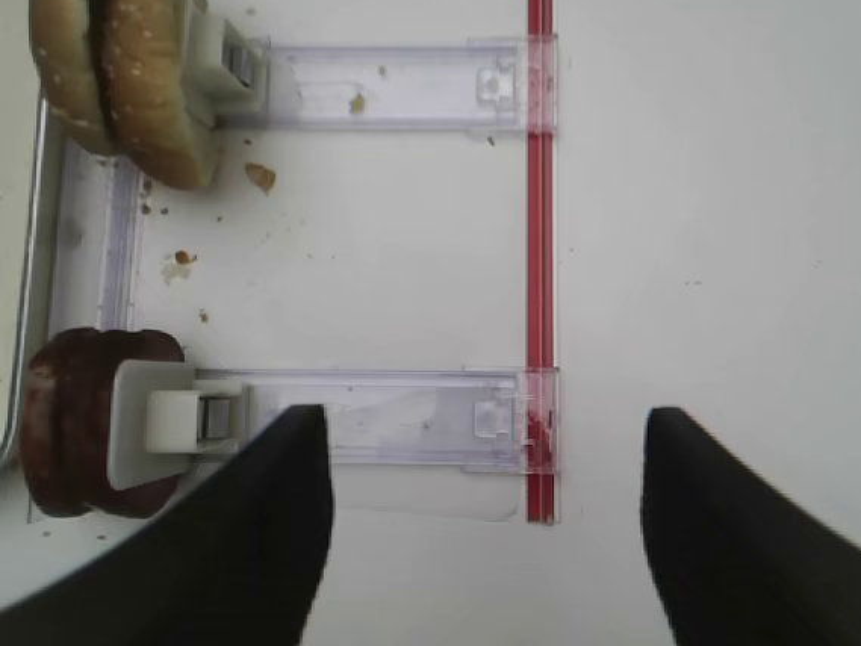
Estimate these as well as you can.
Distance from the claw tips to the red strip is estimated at 171 millimetres.
